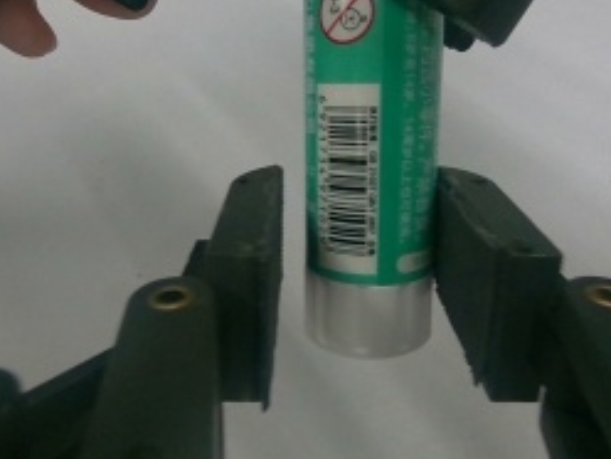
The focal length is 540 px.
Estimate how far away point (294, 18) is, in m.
0.27
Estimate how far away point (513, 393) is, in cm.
7.7
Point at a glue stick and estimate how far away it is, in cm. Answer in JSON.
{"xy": [373, 28], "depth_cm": 8.3}
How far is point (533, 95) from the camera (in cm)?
21.2
